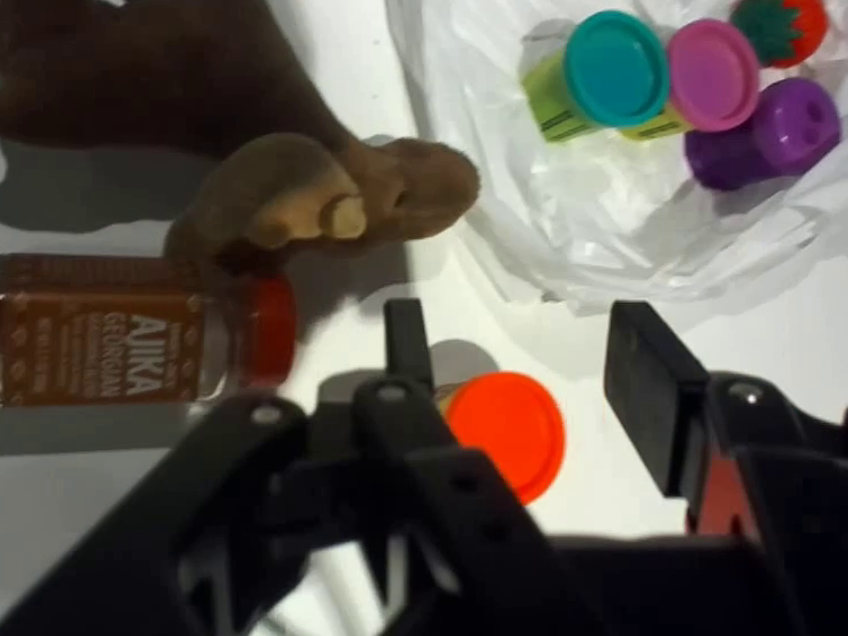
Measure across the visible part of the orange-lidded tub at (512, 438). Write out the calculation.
True span ≈ 5.0 cm
Edge pixels: (466, 381), (559, 470)
Span in pixels = √((559 − 466)² + (470 − 381)²) = 129 px
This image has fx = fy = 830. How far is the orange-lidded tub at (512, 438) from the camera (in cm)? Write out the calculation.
Depth = focal length × true span ÷ span in pixels = 830 × 5.0 ÷ 129 = 32.2 cm
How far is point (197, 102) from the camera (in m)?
0.29
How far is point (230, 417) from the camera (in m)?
0.12
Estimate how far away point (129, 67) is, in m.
0.28
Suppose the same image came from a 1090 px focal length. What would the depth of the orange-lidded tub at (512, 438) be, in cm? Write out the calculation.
Depth = focal length × true span ÷ span in pixels = 1090 × 5.0 ÷ 129 = 42.2 cm
